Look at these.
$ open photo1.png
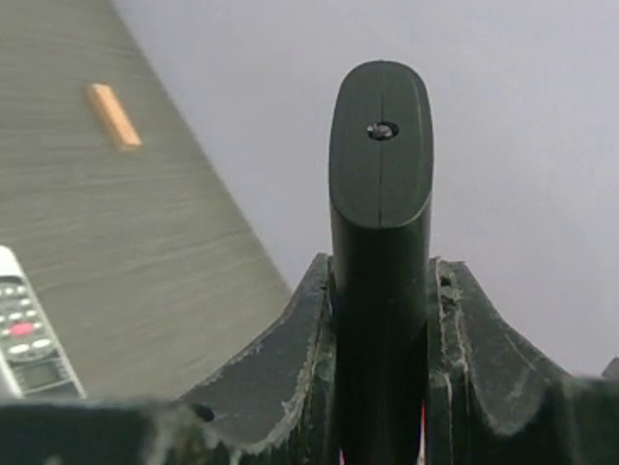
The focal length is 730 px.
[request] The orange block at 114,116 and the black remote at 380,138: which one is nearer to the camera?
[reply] the black remote
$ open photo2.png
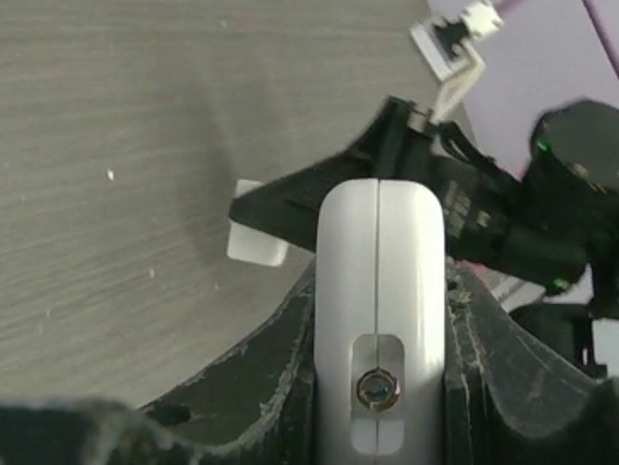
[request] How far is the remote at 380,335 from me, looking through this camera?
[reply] 8.9 cm
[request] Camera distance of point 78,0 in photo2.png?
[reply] 46.0 cm
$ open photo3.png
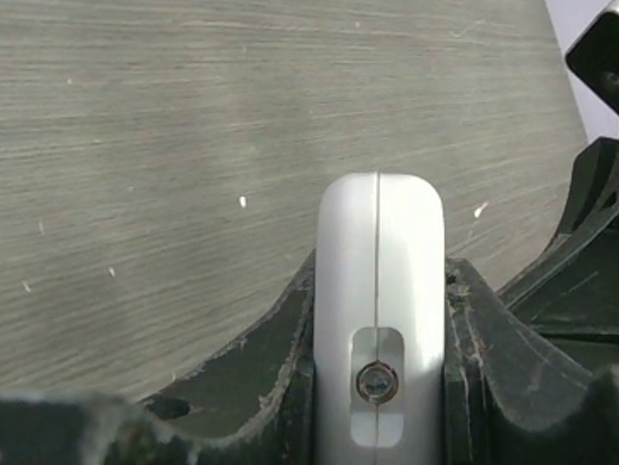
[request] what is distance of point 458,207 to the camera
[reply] 51.1 cm
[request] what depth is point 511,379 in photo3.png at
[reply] 8.2 cm
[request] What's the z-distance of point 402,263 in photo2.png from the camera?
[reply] 9.0 cm
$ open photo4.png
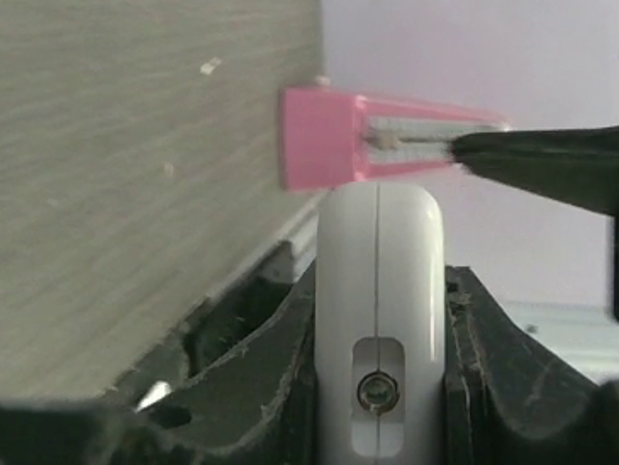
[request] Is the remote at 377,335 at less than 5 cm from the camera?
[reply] no
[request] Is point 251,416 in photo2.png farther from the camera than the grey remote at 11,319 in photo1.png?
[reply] no
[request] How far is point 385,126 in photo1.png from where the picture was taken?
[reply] 10.1 cm
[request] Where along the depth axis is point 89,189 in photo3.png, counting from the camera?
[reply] 30.2 cm
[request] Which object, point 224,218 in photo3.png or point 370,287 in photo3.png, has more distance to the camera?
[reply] point 224,218 in photo3.png
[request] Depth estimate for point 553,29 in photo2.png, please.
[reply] 79.6 cm
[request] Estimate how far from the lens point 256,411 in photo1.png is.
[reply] 7.6 cm
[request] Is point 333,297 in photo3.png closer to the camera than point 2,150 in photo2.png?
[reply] yes
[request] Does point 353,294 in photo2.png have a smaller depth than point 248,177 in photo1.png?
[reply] yes
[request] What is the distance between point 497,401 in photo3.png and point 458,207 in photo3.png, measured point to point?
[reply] 44.8 cm
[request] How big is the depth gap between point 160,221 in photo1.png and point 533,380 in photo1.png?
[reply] 68.0 cm
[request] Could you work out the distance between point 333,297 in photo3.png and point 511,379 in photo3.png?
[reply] 2.3 cm
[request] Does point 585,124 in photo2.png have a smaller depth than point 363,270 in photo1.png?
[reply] no
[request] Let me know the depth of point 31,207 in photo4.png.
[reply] 33.6 cm
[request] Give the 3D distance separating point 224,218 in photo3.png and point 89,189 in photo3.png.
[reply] 6.8 cm
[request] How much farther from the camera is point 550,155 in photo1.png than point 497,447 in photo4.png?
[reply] 72.9 cm
